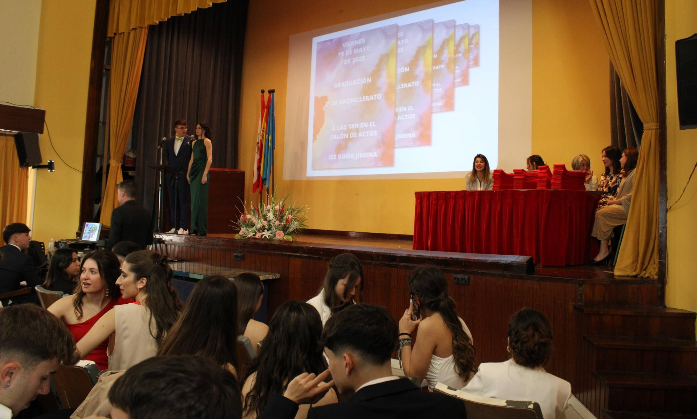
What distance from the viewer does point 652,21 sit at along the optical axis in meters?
3.85

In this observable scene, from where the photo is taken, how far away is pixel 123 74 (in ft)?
27.6

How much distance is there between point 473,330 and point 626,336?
38.4 inches

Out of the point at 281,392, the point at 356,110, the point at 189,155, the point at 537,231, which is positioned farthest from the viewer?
the point at 356,110

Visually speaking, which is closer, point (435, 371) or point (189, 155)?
point (435, 371)

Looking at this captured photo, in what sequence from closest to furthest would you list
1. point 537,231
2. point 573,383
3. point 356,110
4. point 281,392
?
point 281,392
point 573,383
point 537,231
point 356,110

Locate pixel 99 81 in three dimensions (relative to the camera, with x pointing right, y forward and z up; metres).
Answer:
(-3.69, 7.96, 1.90)

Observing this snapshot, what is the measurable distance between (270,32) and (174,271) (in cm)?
607

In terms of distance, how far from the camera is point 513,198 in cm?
455

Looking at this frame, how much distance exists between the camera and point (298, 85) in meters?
8.97

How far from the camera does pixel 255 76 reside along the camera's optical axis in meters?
9.76

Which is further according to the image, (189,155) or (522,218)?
(189,155)

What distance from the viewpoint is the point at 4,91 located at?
7.05 meters

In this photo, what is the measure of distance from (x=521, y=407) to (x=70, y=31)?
26.8 feet

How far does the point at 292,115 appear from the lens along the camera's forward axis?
909cm

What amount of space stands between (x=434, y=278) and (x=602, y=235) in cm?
297

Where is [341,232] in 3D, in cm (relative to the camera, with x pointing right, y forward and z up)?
(-12, 836, -36)

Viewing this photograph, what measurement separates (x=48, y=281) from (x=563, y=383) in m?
3.35

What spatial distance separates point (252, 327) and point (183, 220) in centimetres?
469

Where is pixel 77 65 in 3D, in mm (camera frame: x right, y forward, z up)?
(-3895, 7699, 2071)

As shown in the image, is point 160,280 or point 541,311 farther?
point 541,311

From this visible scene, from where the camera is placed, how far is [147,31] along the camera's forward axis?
8.21 m

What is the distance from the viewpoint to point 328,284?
274 cm
